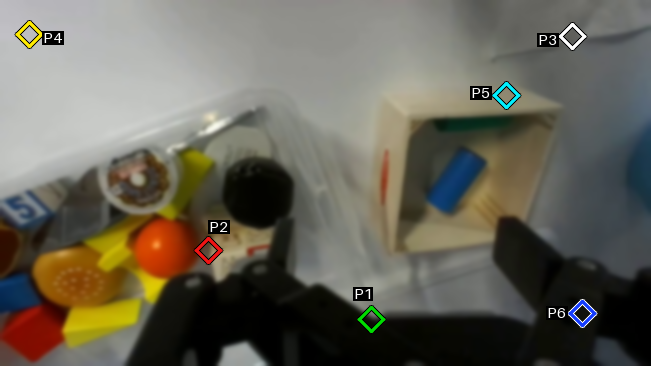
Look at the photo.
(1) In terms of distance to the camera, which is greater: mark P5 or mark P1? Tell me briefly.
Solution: mark P5
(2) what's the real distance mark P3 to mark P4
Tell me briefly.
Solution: The distance is about 42.6 cm.
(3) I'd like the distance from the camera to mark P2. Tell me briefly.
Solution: I'd say 35.0 cm.
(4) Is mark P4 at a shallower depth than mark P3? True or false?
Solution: True
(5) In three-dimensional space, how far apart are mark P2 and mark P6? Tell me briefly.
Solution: Straight line: 31.5 cm.
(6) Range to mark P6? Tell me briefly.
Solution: Roughly 8.7 cm from the viewpoint.
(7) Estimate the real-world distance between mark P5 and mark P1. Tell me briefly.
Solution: About 29.1 cm, straight-line.
